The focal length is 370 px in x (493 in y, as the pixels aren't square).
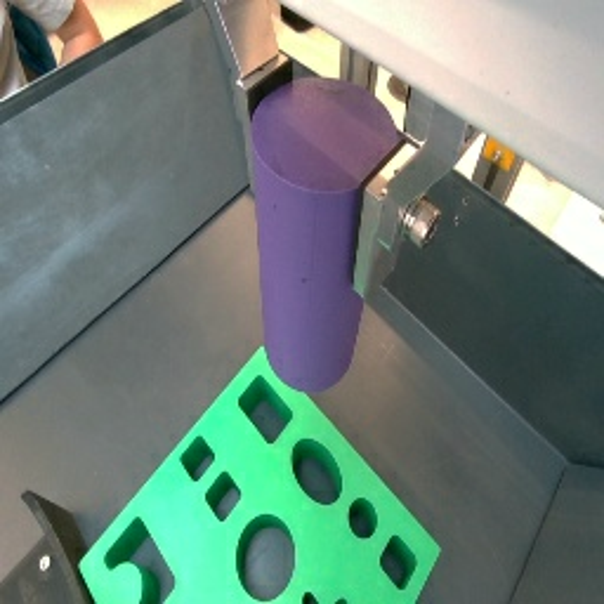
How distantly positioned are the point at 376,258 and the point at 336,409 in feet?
1.087

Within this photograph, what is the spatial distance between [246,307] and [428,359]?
24.1 cm

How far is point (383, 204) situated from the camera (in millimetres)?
108

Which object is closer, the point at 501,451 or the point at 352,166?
the point at 352,166

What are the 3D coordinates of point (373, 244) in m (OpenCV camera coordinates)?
(0.025, -0.014, 0.119)

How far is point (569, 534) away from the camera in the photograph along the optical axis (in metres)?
0.350

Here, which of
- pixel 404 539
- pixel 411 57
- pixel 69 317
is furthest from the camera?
pixel 69 317

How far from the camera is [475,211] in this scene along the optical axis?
1.185ft

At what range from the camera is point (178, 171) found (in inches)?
21.30

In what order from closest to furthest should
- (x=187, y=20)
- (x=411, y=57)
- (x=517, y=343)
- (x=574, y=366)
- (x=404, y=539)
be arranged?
(x=411, y=57)
(x=404, y=539)
(x=574, y=366)
(x=517, y=343)
(x=187, y=20)

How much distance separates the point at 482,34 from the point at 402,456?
39.4 cm

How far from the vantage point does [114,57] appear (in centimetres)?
48.4

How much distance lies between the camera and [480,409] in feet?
1.422

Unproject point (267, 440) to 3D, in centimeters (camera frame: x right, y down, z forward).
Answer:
(-3.1, 11.9, 42.0)

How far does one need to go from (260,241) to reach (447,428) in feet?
1.189

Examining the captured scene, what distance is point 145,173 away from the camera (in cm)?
51.7

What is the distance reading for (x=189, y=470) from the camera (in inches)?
15.37

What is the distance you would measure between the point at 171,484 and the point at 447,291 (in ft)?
1.110

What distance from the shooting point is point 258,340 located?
47.7 centimetres

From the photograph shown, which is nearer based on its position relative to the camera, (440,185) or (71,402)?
(440,185)

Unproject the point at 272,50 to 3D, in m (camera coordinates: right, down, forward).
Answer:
(-0.008, -0.069, 0.134)
